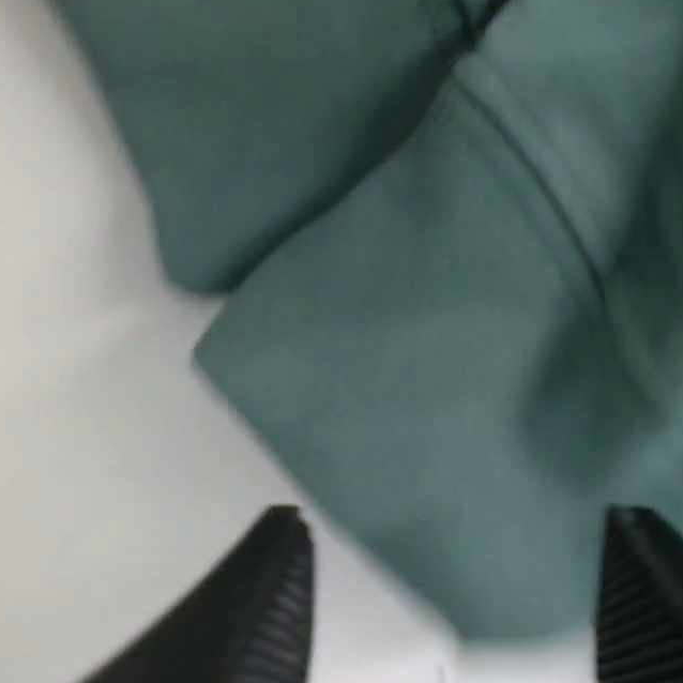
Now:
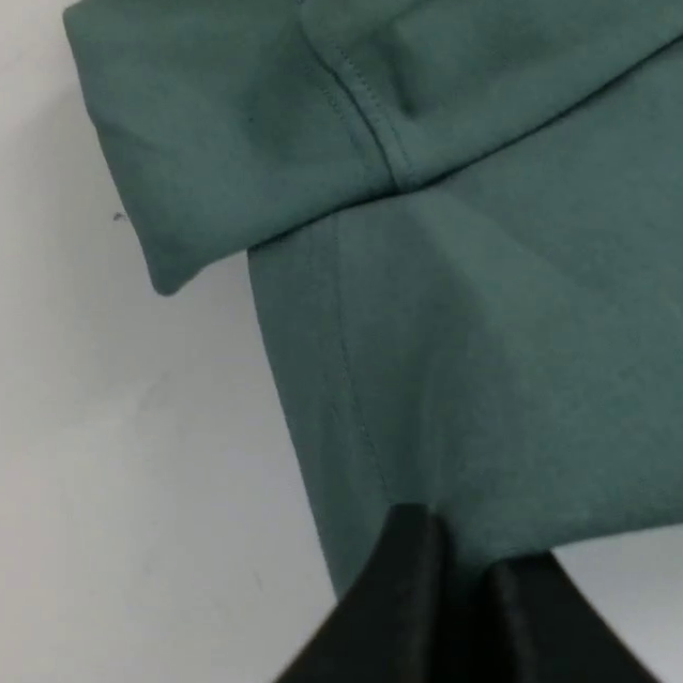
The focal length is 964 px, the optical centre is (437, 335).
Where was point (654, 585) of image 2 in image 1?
out of view
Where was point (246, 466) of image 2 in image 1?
out of view
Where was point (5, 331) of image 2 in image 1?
out of view
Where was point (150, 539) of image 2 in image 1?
out of view
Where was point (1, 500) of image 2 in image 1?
out of view
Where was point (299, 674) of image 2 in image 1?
on the gripper
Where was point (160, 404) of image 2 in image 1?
out of view
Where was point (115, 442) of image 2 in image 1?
out of view
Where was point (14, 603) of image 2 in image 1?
out of view
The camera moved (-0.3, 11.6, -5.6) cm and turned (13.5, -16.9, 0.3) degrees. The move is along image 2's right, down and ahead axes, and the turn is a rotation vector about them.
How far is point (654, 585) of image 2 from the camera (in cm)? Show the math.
Match in image 1: out of view, so can't triangulate
Depth by eye ~ 22.4 cm
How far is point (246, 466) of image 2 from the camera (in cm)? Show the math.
Match in image 1: out of view, so can't triangulate
Depth by eye ~ 24.8 cm
